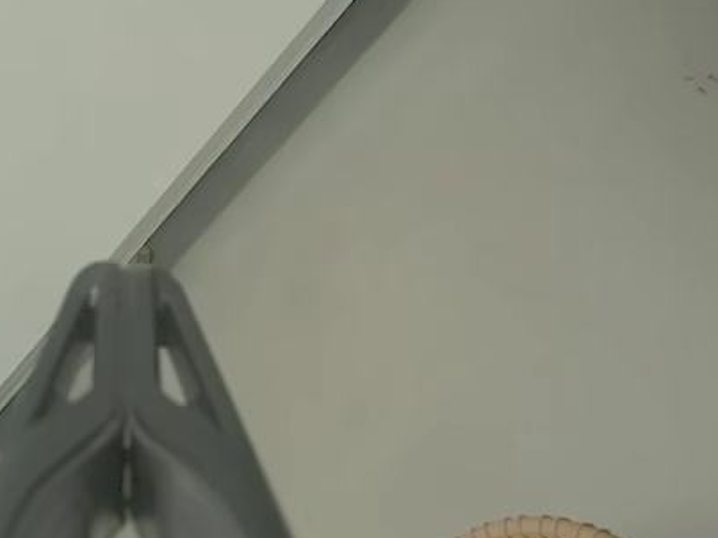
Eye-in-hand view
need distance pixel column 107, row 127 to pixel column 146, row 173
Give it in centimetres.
about 6.7 centimetres

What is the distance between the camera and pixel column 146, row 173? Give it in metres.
about 0.803 metres

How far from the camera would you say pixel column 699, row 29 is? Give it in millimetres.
about 629 millimetres

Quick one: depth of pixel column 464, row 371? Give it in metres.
about 0.643 metres

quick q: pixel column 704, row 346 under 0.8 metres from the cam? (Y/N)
Y

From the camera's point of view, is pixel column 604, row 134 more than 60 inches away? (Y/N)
N

